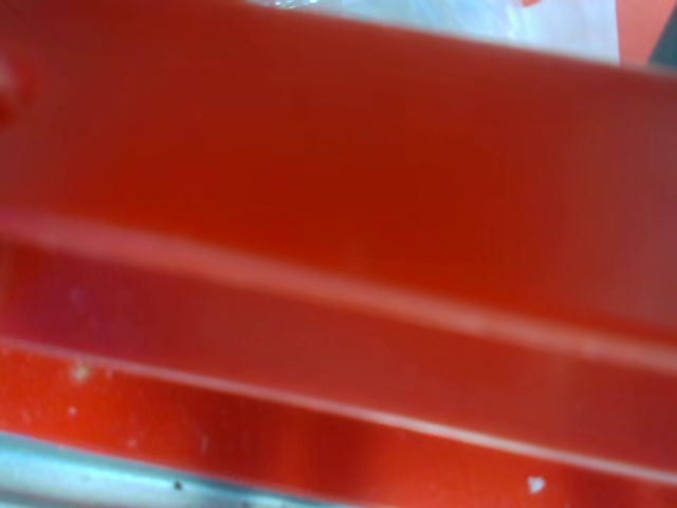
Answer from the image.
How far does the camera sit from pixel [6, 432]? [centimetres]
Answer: 8.9
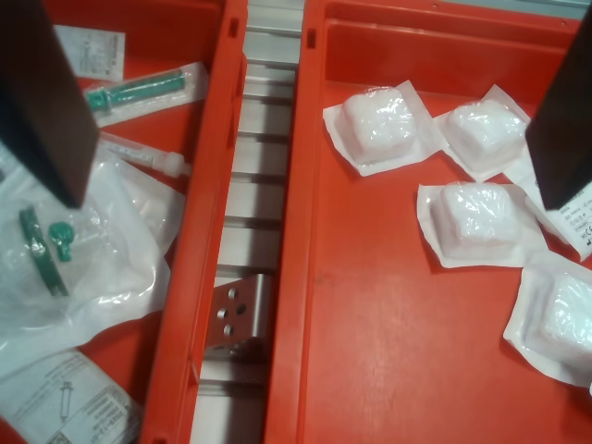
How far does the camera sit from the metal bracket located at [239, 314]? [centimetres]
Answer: 34.4
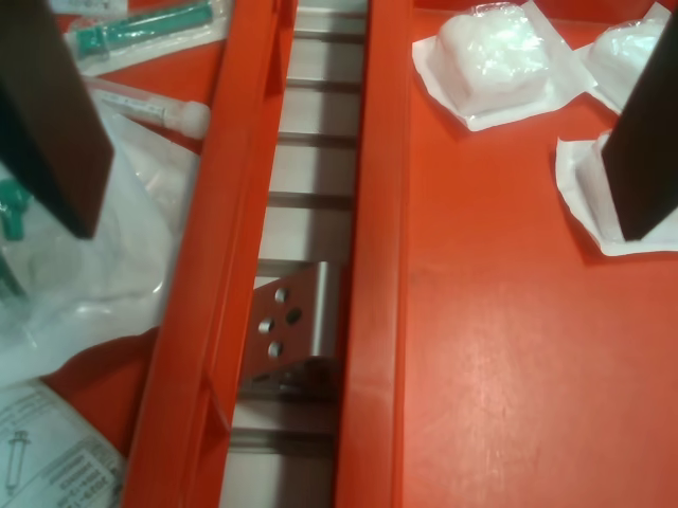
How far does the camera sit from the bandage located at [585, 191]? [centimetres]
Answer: 31.8
